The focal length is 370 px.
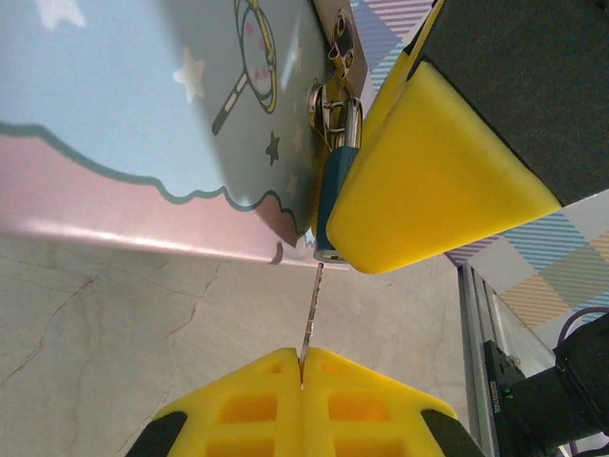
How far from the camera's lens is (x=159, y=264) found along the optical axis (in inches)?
8.21

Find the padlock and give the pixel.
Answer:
[335, 190]

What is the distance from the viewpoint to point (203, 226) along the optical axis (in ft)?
0.207

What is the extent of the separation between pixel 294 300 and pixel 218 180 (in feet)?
0.699

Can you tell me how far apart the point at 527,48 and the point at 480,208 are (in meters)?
0.026

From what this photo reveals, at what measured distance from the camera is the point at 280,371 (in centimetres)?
8.0

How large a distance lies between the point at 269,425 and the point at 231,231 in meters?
0.034

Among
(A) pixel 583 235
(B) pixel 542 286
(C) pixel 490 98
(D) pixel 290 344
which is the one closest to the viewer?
(C) pixel 490 98

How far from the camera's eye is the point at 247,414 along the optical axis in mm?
74

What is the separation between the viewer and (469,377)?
0.385m

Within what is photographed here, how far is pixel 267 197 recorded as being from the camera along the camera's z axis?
8.1 cm

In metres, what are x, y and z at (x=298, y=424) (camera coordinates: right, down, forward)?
(0.000, 0.032, 0.061)

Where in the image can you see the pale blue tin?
(144, 106)

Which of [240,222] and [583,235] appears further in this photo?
[583,235]

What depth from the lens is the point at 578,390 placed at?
33.0cm

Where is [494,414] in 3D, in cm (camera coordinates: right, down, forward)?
(19.1, 18.0, 36.1)

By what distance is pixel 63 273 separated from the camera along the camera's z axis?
169 millimetres

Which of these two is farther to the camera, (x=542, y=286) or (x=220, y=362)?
(x=542, y=286)
